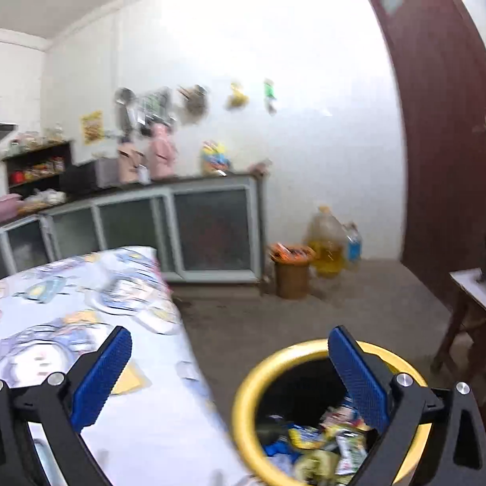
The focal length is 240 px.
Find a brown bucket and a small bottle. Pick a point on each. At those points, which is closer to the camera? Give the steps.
Brown bucket: pixel (291, 274), depth ≈ 136.6 cm
Small bottle: pixel (353, 235), depth ≈ 163.1 cm
Depths: 136.6 < 163.1
Closer to the camera: brown bucket
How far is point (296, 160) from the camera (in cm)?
165.5
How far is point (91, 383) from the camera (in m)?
0.067
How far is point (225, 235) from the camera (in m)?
1.382
